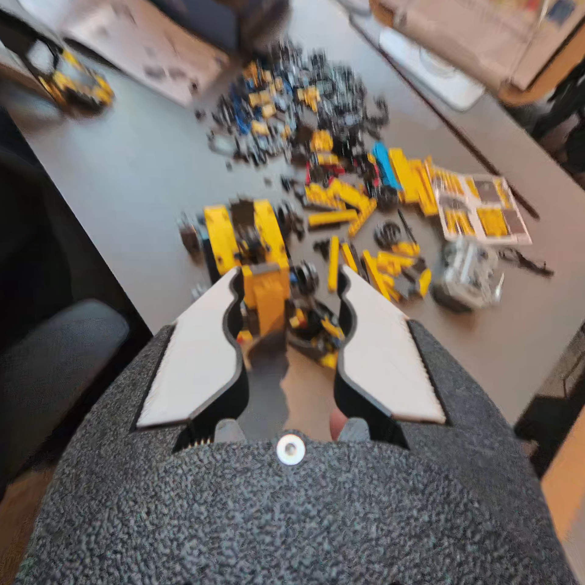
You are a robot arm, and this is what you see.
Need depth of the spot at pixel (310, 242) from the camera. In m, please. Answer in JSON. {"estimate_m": 0.315}
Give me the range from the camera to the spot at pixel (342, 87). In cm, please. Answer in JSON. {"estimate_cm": 40.4}
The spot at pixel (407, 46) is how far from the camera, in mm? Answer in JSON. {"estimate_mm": 499}
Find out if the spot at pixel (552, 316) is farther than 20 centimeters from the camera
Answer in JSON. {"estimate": true}
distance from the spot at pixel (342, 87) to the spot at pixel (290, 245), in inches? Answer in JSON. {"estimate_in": 12.1}
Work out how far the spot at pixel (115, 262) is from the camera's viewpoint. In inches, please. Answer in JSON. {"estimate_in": 10.1}
